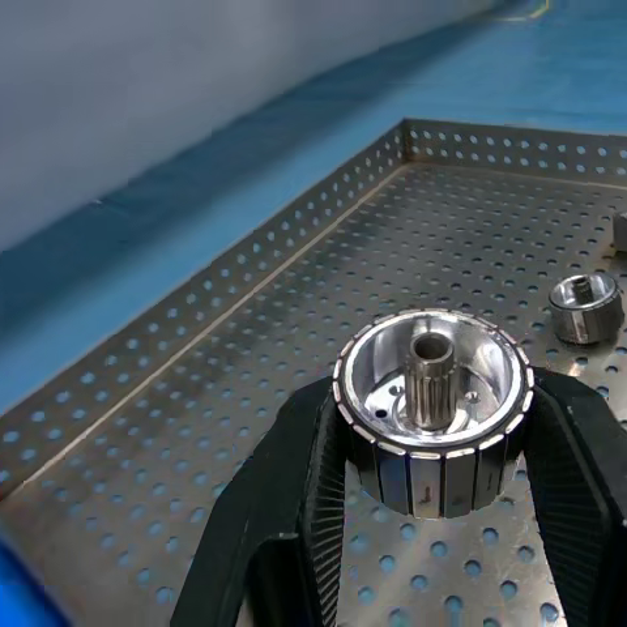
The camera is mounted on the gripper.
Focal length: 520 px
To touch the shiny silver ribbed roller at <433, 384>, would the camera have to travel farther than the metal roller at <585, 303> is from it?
No
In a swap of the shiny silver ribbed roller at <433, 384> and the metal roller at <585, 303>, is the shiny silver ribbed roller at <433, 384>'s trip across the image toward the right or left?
Right
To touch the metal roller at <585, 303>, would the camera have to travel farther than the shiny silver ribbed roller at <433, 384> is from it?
Yes
